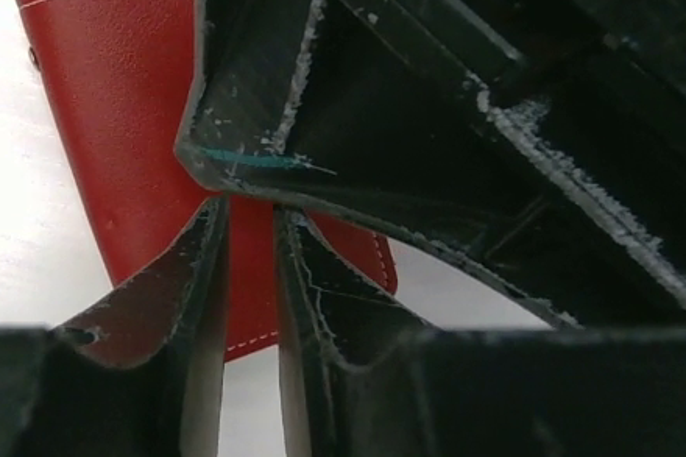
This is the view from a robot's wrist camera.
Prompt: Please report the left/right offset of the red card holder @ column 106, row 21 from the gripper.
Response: 35 millimetres to the left.

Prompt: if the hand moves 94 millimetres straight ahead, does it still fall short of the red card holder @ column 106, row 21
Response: No.

